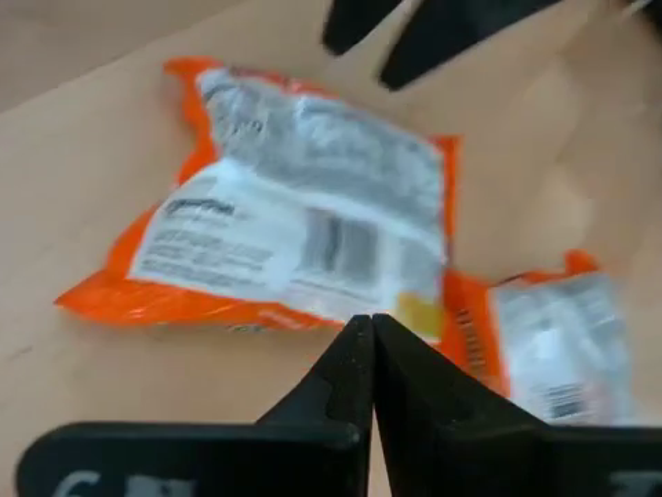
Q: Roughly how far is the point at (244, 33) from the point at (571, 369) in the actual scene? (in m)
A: 0.221
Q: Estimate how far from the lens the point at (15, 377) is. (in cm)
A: 13.4
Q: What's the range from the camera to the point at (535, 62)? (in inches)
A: 13.4
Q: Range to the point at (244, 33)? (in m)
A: 0.213
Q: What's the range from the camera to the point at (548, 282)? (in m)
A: 0.231
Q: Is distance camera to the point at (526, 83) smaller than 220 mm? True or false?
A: False.
